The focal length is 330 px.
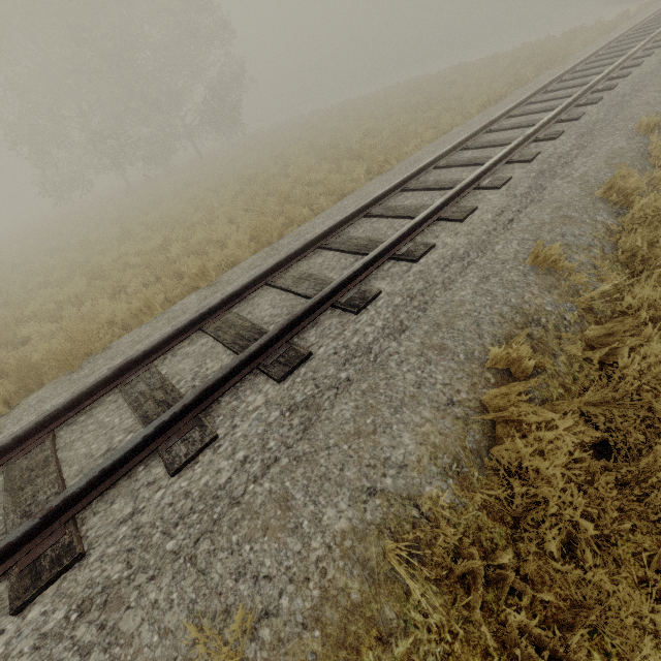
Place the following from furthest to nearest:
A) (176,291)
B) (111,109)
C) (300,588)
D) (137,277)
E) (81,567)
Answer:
(111,109)
(137,277)
(176,291)
(81,567)
(300,588)

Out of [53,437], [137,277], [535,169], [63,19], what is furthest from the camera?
[63,19]

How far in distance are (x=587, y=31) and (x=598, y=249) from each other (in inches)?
1055

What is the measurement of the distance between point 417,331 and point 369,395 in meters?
0.98

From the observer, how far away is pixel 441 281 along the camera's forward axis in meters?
4.11

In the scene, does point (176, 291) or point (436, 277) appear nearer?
point (436, 277)

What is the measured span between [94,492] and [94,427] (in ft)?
3.59

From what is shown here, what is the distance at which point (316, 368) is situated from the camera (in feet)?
11.2

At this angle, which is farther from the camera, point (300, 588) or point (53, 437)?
point (53, 437)

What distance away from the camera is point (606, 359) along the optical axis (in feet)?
10.2

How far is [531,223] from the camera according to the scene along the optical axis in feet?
15.3

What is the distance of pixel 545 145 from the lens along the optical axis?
6.51 meters

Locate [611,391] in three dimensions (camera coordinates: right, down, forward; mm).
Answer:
(2333, 510, 2740)

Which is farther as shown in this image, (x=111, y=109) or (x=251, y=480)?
(x=111, y=109)

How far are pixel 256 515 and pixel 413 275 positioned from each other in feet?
10.4

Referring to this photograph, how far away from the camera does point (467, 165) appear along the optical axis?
6855 millimetres

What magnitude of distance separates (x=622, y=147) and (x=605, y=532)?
6.80m

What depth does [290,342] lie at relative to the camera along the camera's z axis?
377cm

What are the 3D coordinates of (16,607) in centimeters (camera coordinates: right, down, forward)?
(-218, 192, 229)

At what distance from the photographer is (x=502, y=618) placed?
2.08 m

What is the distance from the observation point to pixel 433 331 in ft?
11.6

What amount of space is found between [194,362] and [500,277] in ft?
12.6
